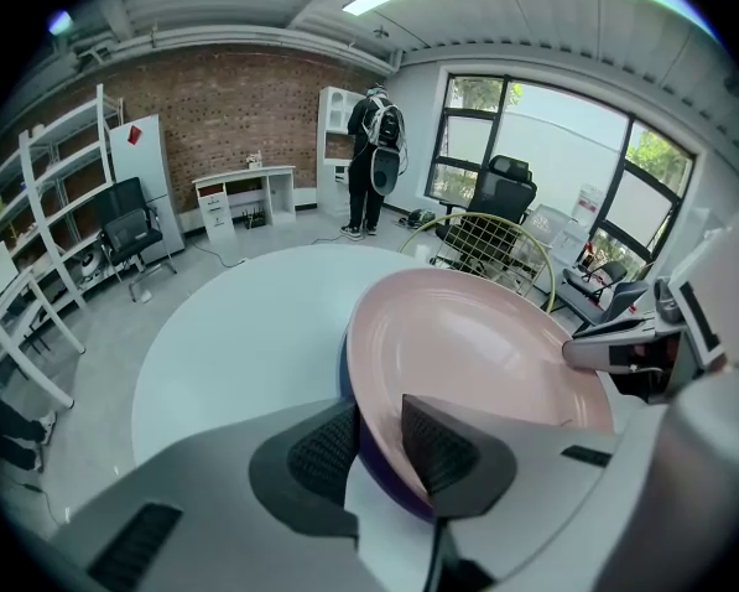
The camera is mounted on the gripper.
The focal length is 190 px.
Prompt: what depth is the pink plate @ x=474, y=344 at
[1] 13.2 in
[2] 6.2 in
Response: 2

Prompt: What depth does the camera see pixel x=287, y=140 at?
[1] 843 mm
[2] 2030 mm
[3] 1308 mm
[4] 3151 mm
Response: 2

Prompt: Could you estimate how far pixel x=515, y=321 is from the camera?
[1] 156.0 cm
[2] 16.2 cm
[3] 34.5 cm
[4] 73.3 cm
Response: 2

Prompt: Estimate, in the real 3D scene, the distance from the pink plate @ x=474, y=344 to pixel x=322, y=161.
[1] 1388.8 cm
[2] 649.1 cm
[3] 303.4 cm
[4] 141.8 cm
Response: 3

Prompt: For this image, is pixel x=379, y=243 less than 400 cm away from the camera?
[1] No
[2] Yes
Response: 2

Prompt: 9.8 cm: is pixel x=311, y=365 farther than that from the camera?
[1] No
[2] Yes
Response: 2

